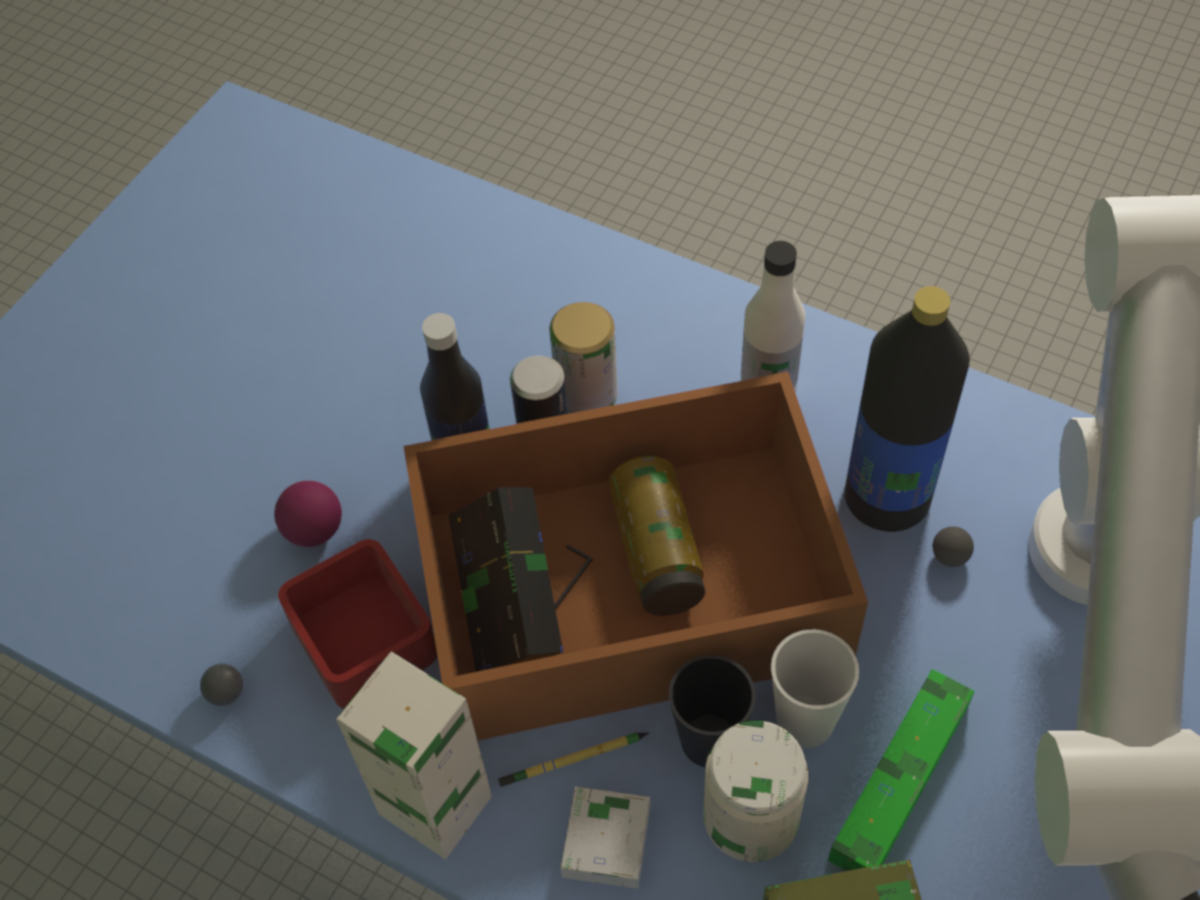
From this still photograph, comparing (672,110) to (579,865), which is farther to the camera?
(672,110)

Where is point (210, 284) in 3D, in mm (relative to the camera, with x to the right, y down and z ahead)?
(-444, -188, 1727)

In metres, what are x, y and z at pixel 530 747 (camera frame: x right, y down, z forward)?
(-0.064, 0.275, 1.402)

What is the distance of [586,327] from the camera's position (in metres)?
1.517

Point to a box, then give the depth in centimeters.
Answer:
(417,754), 117.4 centimeters

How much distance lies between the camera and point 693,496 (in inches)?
60.73

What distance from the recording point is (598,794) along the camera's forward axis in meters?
1.347

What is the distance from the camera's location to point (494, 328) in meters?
1.676

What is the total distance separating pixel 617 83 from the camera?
9.658 feet

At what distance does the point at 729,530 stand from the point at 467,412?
289 mm

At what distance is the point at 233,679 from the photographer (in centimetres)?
141.5

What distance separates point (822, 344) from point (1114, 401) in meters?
0.475

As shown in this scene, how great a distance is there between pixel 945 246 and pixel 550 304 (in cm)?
121.2

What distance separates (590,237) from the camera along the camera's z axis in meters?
1.745

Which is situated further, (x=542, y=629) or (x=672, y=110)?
(x=672, y=110)

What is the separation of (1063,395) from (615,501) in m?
1.261

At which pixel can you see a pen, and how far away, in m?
(571,758), 1.386 m

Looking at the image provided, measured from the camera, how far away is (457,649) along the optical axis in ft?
4.780

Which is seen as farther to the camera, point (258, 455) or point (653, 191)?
point (653, 191)
